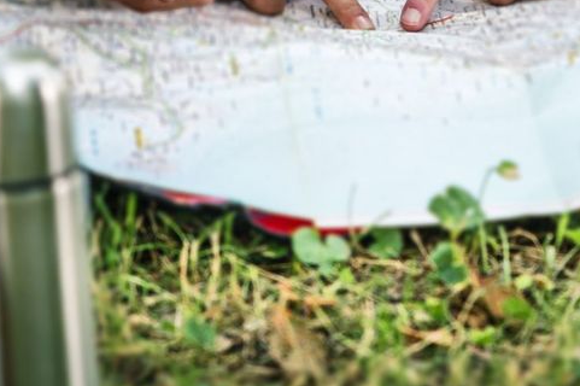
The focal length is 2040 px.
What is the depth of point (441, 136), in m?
1.14
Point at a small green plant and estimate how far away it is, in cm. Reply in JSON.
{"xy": [320, 250], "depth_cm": 109.1}
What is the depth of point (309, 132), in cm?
114.3
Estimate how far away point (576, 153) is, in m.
1.13
